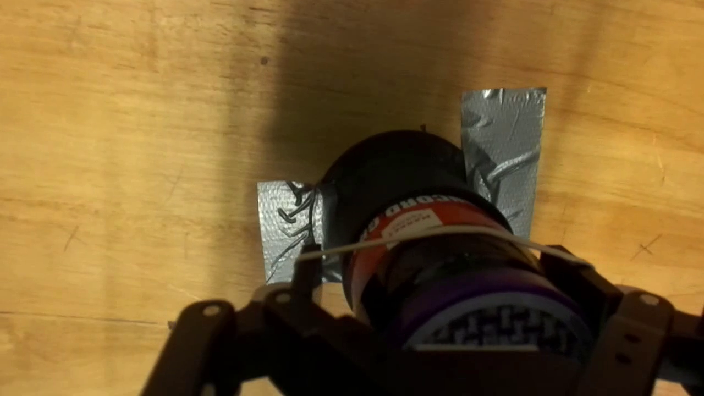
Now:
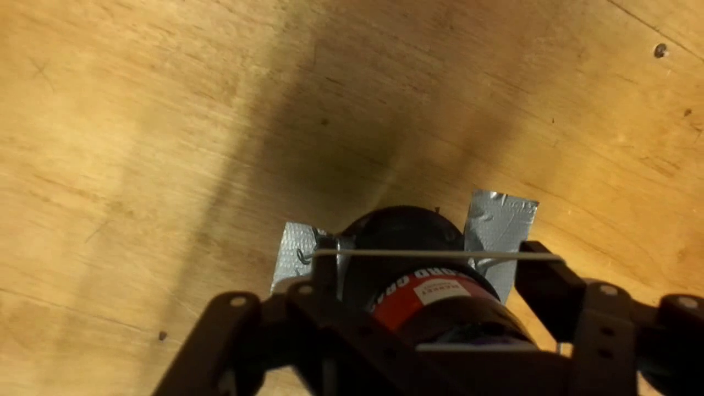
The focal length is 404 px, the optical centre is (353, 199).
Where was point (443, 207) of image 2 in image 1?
[430, 122]
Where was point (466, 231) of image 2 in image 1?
[464, 144]
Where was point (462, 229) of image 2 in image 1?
[458, 142]
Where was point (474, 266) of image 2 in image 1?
[482, 182]
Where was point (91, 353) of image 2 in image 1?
[111, 355]
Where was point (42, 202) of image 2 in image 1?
[10, 222]
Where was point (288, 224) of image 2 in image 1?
[260, 185]
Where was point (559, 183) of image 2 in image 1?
[567, 58]
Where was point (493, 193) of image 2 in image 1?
[486, 92]
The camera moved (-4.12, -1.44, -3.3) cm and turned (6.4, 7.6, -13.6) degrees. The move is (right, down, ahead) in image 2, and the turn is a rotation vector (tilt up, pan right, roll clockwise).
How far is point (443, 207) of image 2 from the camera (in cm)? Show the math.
Same point in image 1: (430, 122)
Lens distortion: small
Without the rotation = (430, 122) rotated by (-6.4, -7.6, 13.6) degrees = (385, 182)
Disparity in x = 385 - 443 = -58 px
Pixels from centre = 385 - 353 = 32 px
Depth = (focal length * move right - pixels from centre * move ahead) / disparity = (404 * (-4.12) - 32 * (-3.3)) / (-58) = (-1664.48 - (-105.6)) / (-58) = -1558.88 / (-58) = 26.9 cm
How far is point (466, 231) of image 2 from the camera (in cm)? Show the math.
Same point in image 1: (464, 144)
Lens distortion: small
Without the rotation = (464, 144) rotated by (-6.4, -7.6, 13.6) degrees = (412, 210)
Disparity in x = 412 - 466 = -54 px
Pixels from centre = 412 - 353 = 59 px
Depth = (focal length * move right - pixels from centre * move ahead) / disparity = (404 * (-4.12) - 59 * (-3.3)) / (-54) = (-1664.48 - (-194.7)) / (-54) = -1469.78 / (-54) = 27.2 cm
